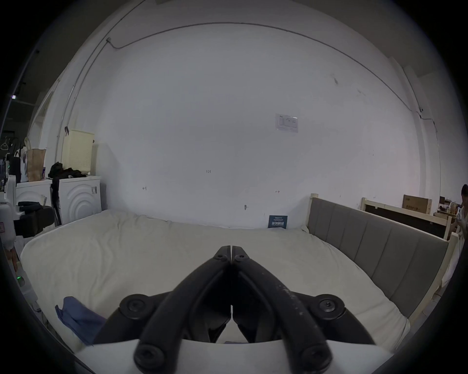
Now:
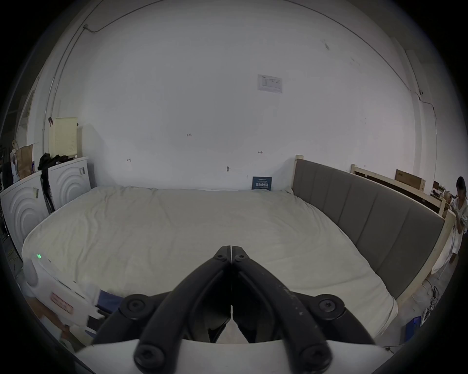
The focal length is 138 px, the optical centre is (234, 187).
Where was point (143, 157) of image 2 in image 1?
[160, 188]
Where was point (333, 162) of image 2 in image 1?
[344, 198]
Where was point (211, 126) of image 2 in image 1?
[231, 164]
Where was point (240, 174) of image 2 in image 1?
[257, 213]
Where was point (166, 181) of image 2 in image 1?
[182, 214]
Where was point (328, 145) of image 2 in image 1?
[341, 182]
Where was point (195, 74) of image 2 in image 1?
[217, 110]
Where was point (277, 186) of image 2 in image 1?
[292, 224]
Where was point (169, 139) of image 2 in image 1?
[188, 174]
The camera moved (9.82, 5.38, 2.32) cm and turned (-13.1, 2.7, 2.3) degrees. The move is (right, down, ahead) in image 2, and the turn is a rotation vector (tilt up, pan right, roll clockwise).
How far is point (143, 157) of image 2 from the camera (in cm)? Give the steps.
Same point in image 1: (160, 188)
Lens distortion: too large to triangulate
Depth by eye ≈ 109.3 cm
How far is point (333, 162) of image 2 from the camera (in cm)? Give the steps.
Same point in image 1: (344, 198)
Lens distortion: too large to triangulate
Depth by eye ≈ 121.1 cm
